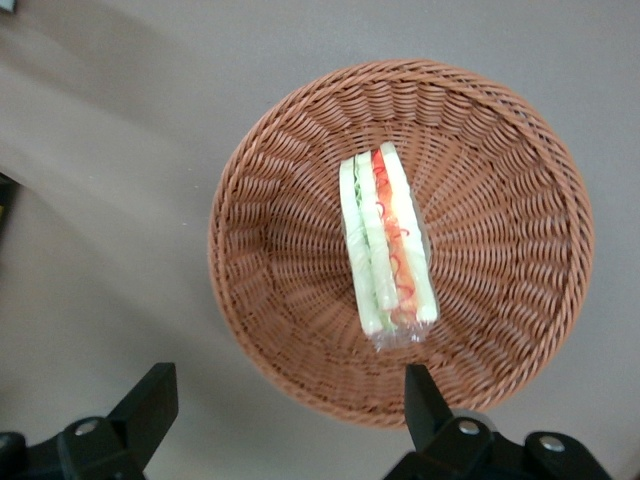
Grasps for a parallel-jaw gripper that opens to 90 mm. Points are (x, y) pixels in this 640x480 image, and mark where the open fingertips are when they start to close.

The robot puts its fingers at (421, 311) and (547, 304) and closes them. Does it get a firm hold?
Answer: No

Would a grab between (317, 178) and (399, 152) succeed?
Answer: No

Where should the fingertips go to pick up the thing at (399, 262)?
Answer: [[339, 278], [437, 246]]

